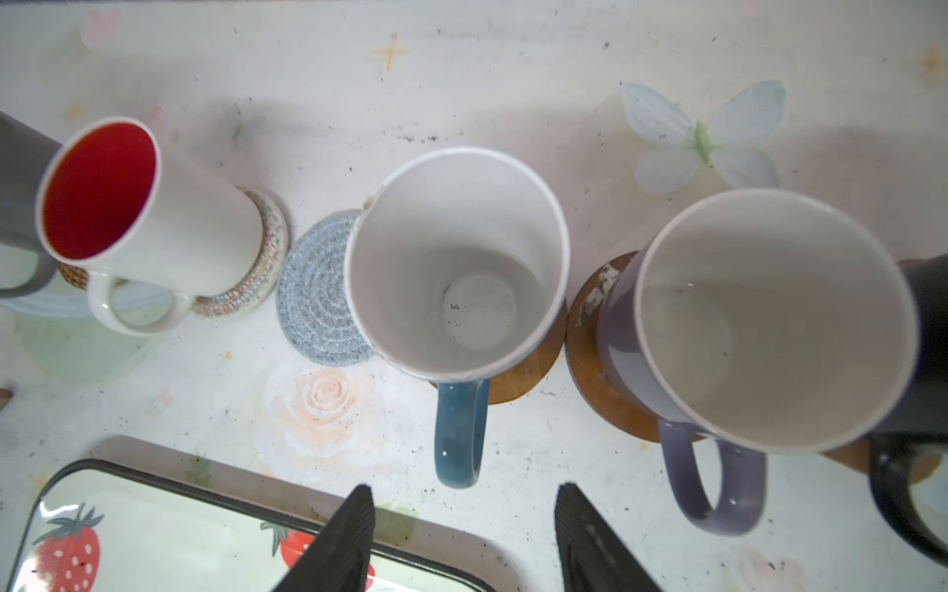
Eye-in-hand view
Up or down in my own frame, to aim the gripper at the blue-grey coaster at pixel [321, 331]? down
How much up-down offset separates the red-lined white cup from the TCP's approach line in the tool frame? 5.1 cm up
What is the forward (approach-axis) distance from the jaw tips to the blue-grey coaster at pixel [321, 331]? ~14.9 cm
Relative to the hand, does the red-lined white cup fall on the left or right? left
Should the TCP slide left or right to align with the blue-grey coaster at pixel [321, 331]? left
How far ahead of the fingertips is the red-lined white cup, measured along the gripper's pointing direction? ~13.2 cm
